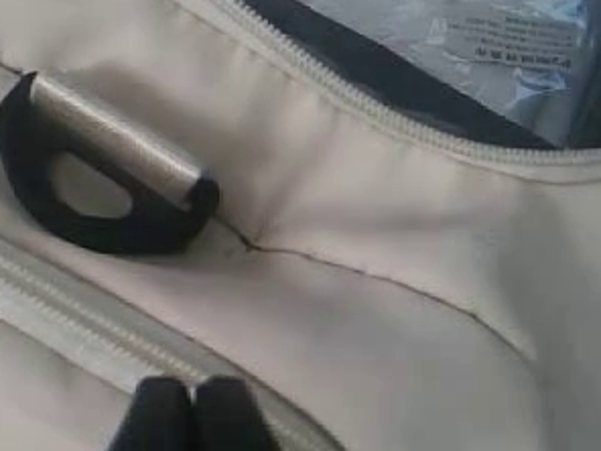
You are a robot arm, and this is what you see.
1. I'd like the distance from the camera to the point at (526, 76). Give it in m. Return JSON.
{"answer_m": 0.40}
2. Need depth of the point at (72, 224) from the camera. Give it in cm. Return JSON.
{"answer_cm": 18}
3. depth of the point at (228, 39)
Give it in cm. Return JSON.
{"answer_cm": 20}
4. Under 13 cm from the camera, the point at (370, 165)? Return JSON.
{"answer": false}
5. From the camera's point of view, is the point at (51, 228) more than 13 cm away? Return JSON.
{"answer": true}
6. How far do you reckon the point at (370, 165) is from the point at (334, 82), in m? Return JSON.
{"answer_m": 0.02}
